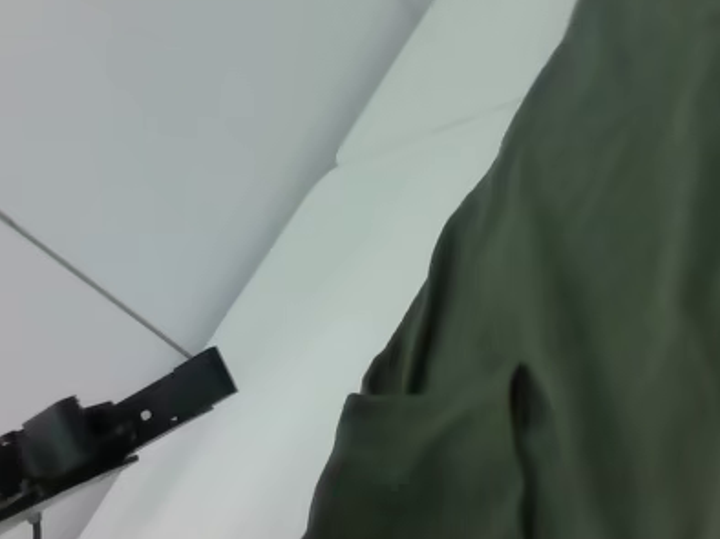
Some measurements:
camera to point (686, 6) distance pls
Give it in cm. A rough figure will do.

About 60 cm.

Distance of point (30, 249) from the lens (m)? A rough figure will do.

About 0.89 m.

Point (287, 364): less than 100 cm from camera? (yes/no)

Yes.

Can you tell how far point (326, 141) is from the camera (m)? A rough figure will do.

About 1.01 m.

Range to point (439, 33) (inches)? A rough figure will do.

About 38 in.

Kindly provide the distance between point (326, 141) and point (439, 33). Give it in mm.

About 145 mm.

